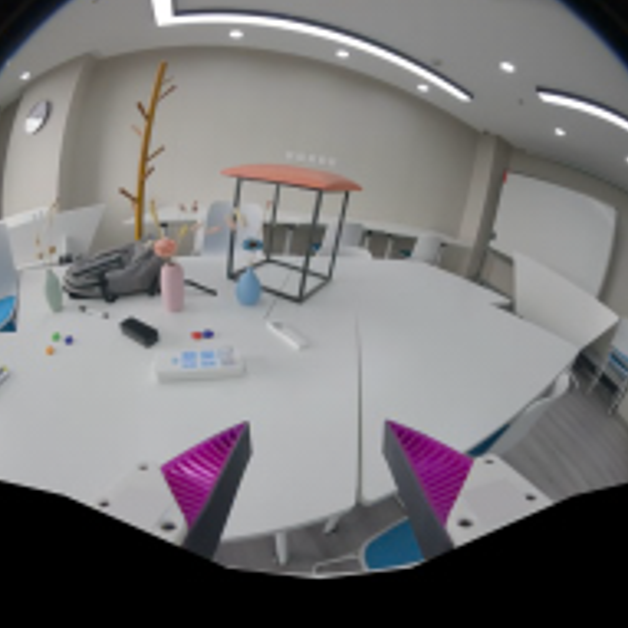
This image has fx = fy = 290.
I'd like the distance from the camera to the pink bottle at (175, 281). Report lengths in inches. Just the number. 32.2
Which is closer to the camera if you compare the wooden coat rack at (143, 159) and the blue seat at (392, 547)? blue seat
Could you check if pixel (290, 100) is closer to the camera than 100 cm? no
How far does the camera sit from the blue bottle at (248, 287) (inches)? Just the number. 37.3
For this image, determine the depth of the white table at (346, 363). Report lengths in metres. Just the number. 0.773
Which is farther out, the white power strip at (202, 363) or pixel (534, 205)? pixel (534, 205)
